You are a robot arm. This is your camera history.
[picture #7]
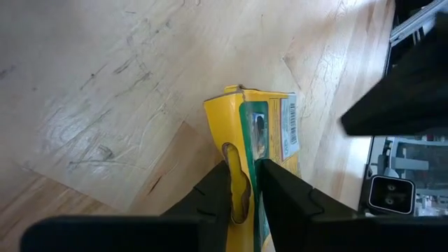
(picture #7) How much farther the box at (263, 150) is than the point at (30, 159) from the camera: 3 centimetres.
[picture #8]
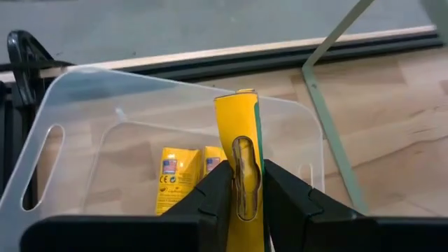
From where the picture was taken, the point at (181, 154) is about 20 centimetres away.
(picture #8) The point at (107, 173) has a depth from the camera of 22 centimetres.
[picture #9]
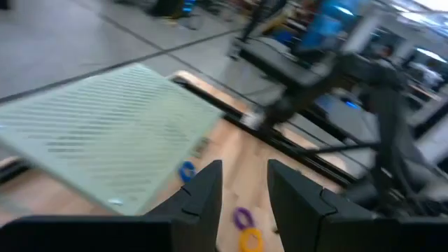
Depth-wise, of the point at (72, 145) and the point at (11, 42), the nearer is the point at (72, 145).
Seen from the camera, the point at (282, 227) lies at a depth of 9 centimetres.
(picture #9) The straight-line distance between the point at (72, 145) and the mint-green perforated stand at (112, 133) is 6 centimetres.
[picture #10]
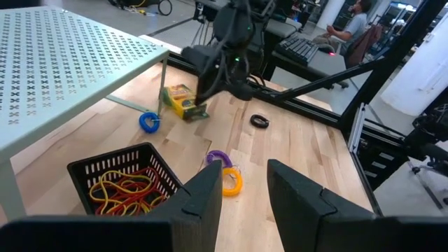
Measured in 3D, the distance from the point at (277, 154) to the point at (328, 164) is 14 centimetres.
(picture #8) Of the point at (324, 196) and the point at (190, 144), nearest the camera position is the point at (324, 196).
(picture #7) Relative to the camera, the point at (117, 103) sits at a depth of 9 centimetres.
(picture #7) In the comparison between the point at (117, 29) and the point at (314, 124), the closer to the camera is the point at (117, 29).
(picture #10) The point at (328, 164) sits 55 centimetres from the camera.
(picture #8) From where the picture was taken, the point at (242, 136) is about 9 centimetres away.
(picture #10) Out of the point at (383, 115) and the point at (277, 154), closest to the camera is the point at (277, 154).
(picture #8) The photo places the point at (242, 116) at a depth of 9 centimetres.
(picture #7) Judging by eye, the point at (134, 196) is 10 centimetres from the camera.
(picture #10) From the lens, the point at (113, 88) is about 28 centimetres away.
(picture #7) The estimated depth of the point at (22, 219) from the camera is 7 centimetres.
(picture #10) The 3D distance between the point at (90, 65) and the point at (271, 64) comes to 91 centimetres.
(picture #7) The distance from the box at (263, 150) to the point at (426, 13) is 55 centimetres.
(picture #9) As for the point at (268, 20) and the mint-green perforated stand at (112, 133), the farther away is the point at (268, 20).
